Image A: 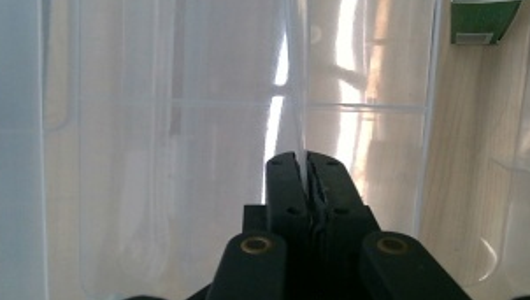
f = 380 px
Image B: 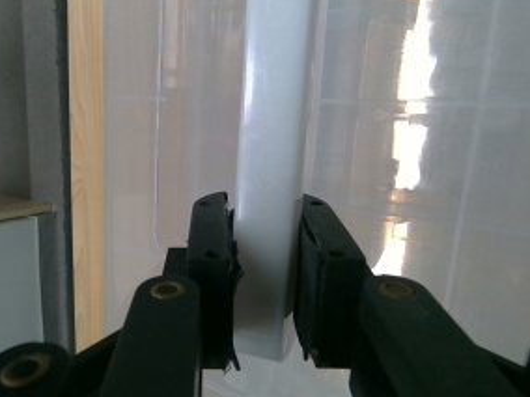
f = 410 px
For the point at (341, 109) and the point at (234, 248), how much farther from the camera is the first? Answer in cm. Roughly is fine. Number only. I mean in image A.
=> 21
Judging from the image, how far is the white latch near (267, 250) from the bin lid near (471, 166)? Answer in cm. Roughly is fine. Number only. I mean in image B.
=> 21
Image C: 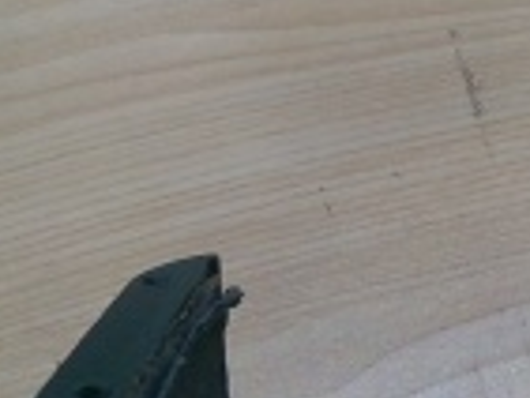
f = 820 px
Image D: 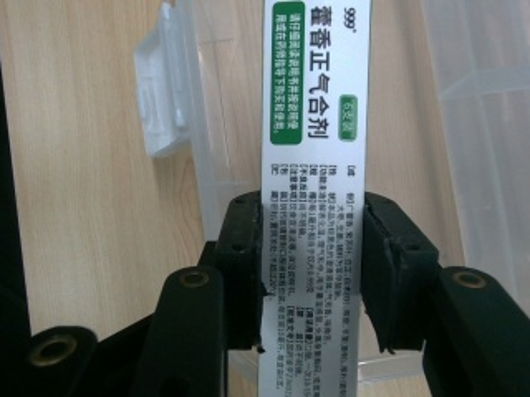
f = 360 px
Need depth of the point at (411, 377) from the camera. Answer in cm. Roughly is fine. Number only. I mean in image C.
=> 18
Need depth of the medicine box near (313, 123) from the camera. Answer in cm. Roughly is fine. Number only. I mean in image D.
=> 9
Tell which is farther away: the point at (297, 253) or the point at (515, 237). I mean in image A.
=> point at (515, 237)
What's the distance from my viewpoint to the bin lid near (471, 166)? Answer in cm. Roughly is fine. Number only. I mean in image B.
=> 27
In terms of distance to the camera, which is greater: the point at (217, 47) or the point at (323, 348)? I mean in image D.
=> point at (217, 47)
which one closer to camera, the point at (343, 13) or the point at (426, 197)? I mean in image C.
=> point at (426, 197)
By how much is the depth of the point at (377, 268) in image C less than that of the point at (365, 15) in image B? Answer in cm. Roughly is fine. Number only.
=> 9
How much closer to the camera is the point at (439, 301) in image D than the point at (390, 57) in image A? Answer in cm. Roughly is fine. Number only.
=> 20
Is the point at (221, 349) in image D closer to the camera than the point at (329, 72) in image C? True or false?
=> true
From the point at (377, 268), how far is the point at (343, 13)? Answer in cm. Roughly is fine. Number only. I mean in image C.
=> 8
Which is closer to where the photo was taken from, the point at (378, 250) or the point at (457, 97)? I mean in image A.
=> point at (378, 250)
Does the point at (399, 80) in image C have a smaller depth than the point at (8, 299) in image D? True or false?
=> true
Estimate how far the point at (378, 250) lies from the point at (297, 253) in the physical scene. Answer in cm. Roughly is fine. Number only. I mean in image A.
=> 2
